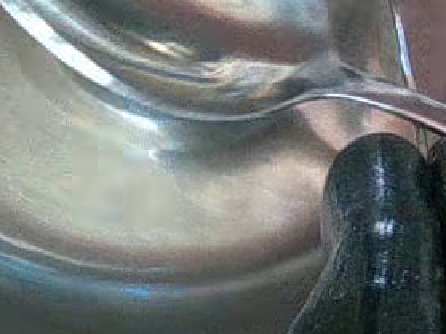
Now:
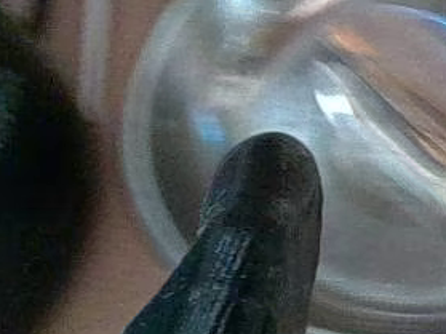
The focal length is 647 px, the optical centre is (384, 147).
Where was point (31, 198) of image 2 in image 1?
out of view
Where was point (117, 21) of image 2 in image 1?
out of view
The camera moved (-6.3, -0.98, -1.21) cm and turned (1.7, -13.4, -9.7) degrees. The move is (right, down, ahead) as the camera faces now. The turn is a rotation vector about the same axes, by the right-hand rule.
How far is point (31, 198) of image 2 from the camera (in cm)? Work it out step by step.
Same point in image 1: out of view, so can't triangulate
Depth ≈ 17.2 cm
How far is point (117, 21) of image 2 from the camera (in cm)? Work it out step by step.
Same point in image 1: out of view, so can't triangulate
Depth ≈ 24.8 cm
